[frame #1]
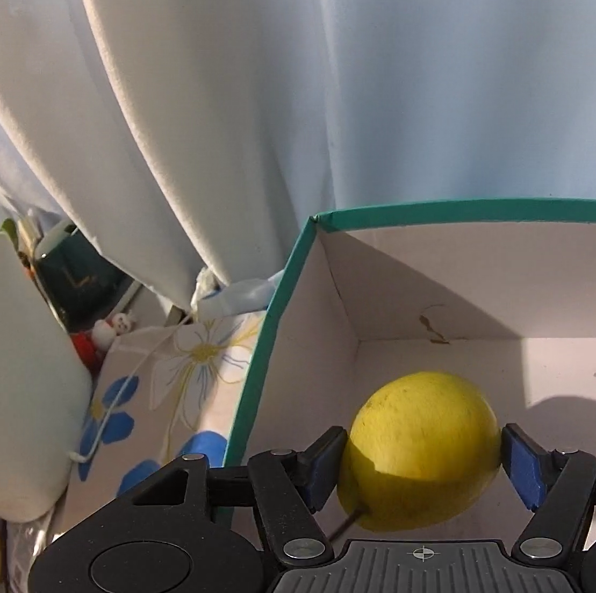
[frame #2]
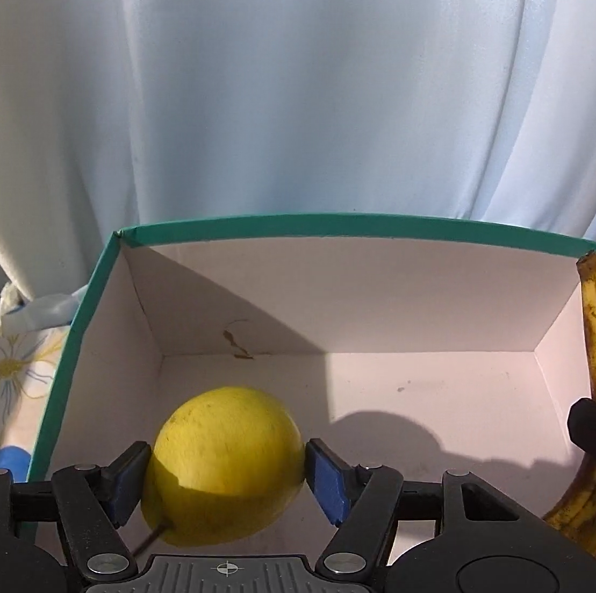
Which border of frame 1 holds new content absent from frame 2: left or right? left
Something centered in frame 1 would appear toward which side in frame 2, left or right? left
